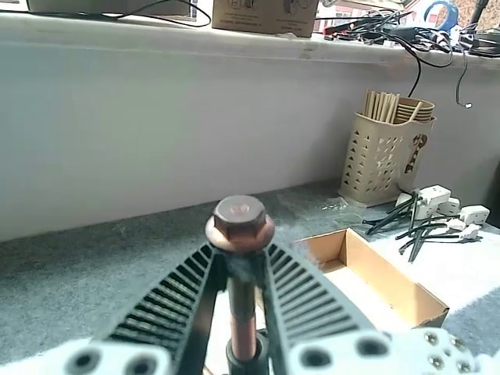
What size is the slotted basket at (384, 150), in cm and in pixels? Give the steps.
Actual span: about 14.9 cm
Edges: (372, 204), (393, 124)
Apparent span = sqrt((393 - 372)^2 + (204 - 124)^2) = 83 px
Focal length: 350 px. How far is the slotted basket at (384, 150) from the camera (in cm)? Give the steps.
Distance from the camera = focal length * actual span / apparent span = 350 * 14.9 / 83 = 62.8 cm
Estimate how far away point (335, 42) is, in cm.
55.1
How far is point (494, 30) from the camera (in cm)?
81.0
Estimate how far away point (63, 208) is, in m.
0.473
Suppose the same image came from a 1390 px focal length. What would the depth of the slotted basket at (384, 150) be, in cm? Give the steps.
Distance from the camera = focal length * actual span / apparent span = 1390 * 14.9 / 83 = 249.5 cm
